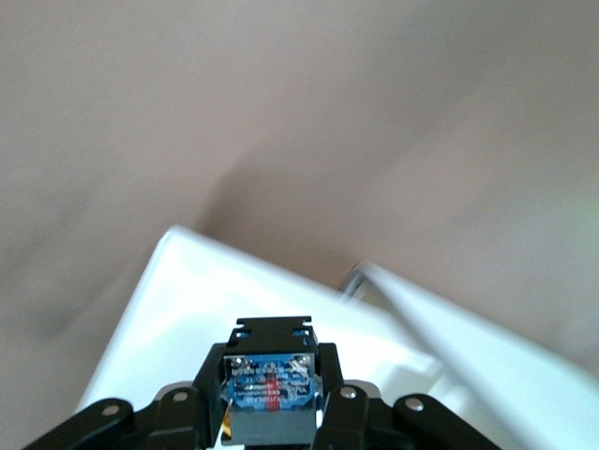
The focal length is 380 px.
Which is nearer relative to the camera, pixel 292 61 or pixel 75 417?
pixel 75 417

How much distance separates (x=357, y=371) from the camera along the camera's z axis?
0.26 m

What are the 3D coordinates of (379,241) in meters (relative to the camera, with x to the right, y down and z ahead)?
(0.077, 0.016, 0.360)

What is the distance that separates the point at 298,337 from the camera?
152 mm

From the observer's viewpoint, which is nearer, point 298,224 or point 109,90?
point 109,90

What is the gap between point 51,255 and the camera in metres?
0.29

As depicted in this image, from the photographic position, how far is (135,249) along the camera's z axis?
30.8cm

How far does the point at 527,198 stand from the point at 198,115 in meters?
0.33

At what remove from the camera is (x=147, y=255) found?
31.2 centimetres

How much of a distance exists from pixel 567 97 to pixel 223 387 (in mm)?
401

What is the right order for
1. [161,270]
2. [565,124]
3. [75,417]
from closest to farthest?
[75,417] < [161,270] < [565,124]

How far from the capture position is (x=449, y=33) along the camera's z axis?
30.7 cm

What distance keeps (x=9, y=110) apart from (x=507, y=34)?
0.39 meters

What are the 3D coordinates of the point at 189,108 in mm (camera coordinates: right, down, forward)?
(-83, -88, 281)

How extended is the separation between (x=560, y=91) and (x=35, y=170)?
456mm

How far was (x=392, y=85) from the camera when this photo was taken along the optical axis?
1.021ft

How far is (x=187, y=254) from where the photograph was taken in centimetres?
22.6

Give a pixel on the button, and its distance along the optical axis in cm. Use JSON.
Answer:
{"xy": [273, 393], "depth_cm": 13.8}
